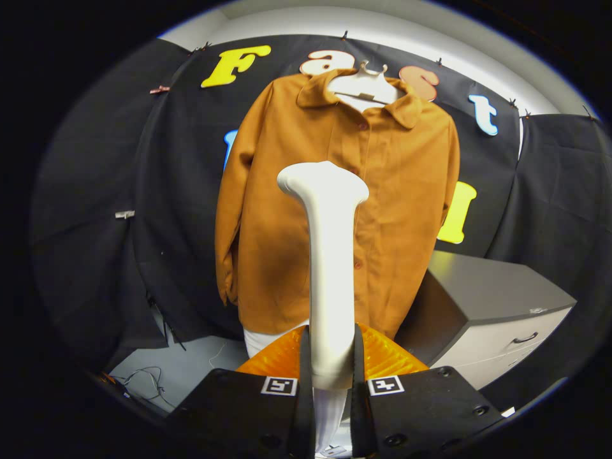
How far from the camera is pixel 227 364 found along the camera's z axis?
924mm

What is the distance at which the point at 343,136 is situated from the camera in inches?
12.51

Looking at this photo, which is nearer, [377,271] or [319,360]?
[319,360]

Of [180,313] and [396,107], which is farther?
[180,313]

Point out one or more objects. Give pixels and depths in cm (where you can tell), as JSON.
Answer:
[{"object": "pale hanger", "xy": [363, 86]}, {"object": "pale floor", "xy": [203, 363], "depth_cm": 88.7}]

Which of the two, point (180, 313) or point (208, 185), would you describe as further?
point (180, 313)

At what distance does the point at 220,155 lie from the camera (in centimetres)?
69.0

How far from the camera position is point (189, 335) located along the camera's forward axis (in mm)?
1021

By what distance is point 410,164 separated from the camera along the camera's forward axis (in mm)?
316

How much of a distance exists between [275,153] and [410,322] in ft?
1.463

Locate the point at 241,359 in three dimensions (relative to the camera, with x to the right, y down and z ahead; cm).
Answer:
(-42.6, 88.6, 99.2)

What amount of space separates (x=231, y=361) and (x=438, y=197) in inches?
53.72

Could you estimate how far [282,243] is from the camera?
359 mm

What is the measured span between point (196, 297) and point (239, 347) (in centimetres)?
50.4

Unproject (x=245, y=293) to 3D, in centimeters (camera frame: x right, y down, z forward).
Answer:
(-12.0, 14.0, 37.7)

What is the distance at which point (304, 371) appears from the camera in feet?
0.252

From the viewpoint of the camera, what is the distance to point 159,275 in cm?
86.5

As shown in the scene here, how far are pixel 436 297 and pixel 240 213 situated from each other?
0.379 meters
